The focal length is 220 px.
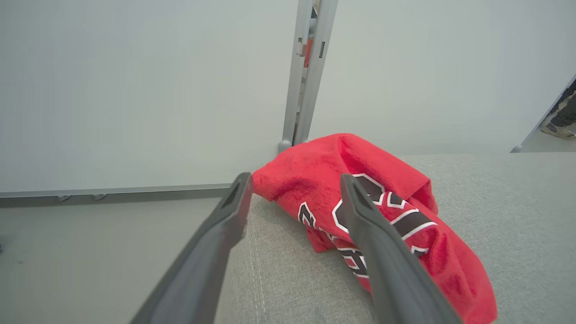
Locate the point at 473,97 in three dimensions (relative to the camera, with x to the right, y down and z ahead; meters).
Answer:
(0.584, -0.203, 0.672)

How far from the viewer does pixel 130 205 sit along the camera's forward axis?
2.197 feet

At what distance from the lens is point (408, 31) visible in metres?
0.521

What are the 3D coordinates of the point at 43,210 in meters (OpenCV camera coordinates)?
(-0.719, 0.142, 0.612)

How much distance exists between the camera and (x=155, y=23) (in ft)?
1.363

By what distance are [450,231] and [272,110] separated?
0.483 metres

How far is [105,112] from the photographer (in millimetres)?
491

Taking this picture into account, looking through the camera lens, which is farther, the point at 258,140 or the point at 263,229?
the point at 258,140

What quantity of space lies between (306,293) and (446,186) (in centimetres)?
26.9

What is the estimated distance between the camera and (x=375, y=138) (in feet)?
2.310

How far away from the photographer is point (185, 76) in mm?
486

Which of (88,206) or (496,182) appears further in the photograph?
(88,206)

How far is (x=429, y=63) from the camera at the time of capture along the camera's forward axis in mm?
580

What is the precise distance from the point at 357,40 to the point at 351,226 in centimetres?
54.7

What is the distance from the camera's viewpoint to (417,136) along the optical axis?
72.9cm

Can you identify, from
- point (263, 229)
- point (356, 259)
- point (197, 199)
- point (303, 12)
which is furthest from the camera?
point (197, 199)

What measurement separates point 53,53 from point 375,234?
2.079 feet

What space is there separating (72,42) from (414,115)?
2.808ft

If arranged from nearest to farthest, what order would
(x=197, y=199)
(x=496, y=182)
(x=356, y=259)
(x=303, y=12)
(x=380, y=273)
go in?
1. (x=380, y=273)
2. (x=356, y=259)
3. (x=496, y=182)
4. (x=303, y=12)
5. (x=197, y=199)

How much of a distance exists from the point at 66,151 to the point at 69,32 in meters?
0.288

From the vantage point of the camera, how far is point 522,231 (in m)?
0.263

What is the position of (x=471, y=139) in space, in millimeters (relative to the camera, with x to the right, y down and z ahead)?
(672, -82, 787)

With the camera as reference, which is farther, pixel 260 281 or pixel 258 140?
pixel 258 140
